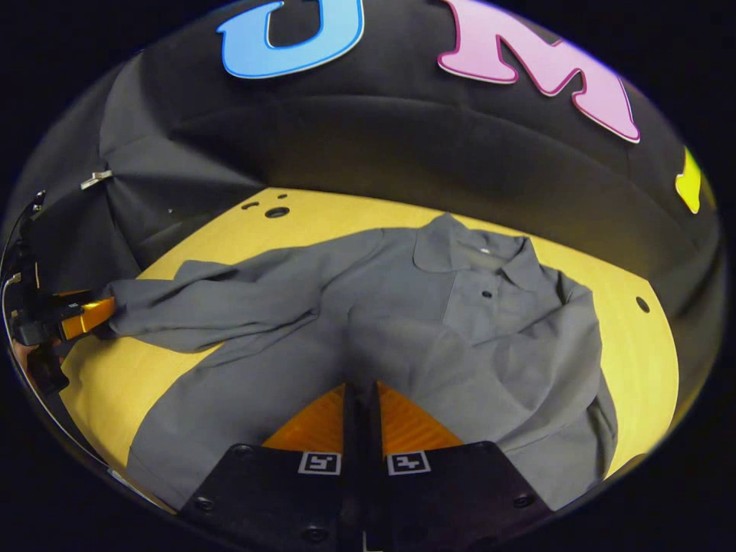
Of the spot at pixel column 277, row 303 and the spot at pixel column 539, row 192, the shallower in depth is the spot at pixel column 277, row 303.
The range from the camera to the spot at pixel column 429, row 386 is 19 centimeters.
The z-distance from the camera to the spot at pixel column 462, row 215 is 48 centimeters.
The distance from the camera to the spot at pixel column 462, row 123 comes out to 30 centimeters.
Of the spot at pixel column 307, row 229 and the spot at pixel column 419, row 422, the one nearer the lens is the spot at pixel column 419, row 422.
